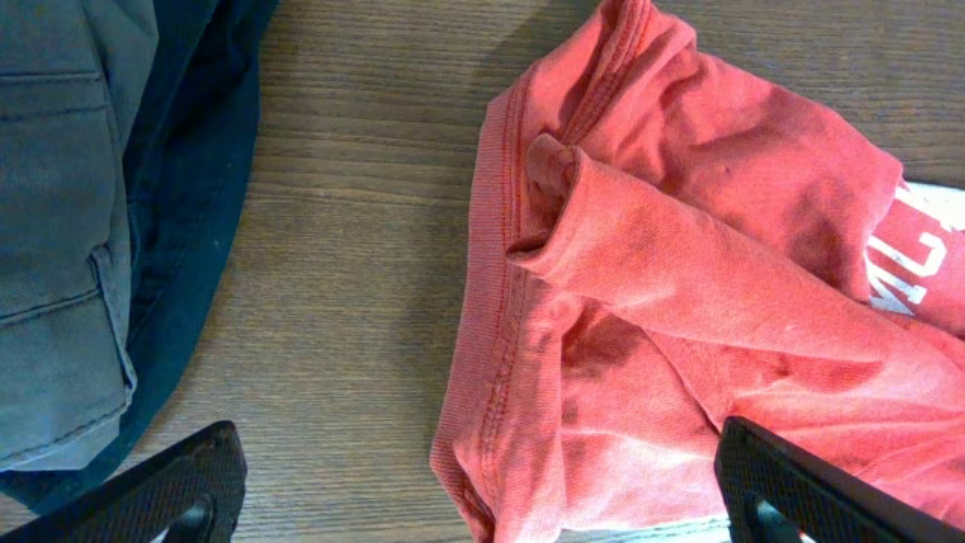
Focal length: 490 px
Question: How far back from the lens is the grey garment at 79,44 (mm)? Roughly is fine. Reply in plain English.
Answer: Judging by eye, the grey garment at 79,44 is 135 mm from the camera.

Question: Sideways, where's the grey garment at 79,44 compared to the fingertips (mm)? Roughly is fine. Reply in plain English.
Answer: With respect to the gripper tips, the lateral displacement of the grey garment at 79,44 is 112 mm to the left.

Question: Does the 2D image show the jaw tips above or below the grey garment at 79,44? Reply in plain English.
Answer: The jaw tips appear below the grey garment at 79,44 in the 2D image.

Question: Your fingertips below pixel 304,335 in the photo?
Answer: Yes.

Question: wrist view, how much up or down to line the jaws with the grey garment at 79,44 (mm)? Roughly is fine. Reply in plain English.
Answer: The up/down move of the end effector in its own frame that lines it up with the grey garment at 79,44 is 70 mm up.

